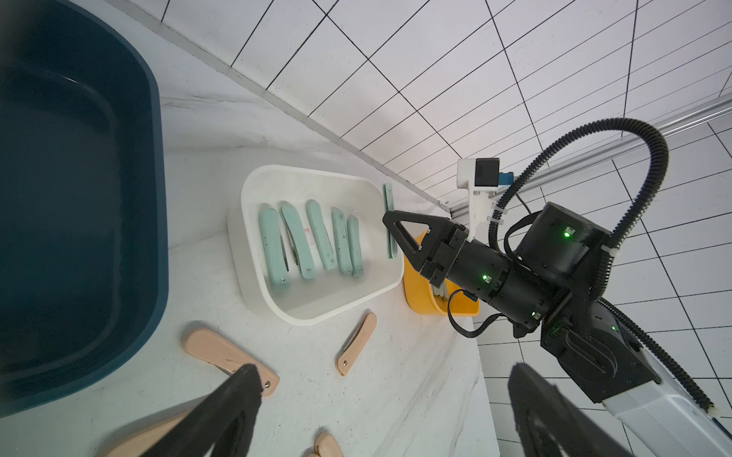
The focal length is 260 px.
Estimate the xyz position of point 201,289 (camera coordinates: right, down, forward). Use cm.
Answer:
(-17.0, 5.4, 24.6)

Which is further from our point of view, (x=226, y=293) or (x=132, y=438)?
(x=226, y=293)

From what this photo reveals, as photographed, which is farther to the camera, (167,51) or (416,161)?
(416,161)

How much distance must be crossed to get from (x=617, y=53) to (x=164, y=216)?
661 mm

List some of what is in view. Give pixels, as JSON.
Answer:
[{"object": "white rectangular plastic storage box", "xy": [313, 312]}]

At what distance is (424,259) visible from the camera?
0.962 feet

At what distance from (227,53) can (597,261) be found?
1.594 ft

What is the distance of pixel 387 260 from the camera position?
1.425 ft

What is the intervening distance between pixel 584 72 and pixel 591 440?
58.9 centimetres

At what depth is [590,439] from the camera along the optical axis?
61 mm

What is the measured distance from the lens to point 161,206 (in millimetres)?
186

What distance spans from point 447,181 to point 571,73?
1.121 feet

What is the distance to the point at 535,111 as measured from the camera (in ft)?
1.738

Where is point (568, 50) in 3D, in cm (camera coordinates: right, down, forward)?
(30.5, -27.0, 41.4)

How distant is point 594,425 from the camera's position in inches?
2.60

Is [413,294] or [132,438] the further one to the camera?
[413,294]

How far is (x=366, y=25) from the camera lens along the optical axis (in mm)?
342

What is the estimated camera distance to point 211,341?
23.1 cm
